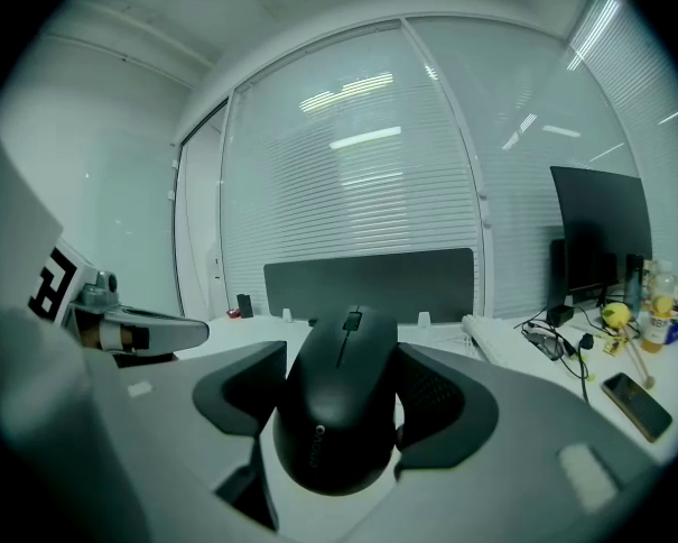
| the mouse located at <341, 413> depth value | 74 mm. |
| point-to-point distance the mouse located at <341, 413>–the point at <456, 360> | 63 mm. |
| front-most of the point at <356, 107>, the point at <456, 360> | The point at <456, 360>. |
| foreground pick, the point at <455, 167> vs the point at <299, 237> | The point at <455, 167>. |
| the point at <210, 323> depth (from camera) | 691 mm. |
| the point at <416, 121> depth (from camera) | 453 mm. |
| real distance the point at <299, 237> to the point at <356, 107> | 604 mm. |
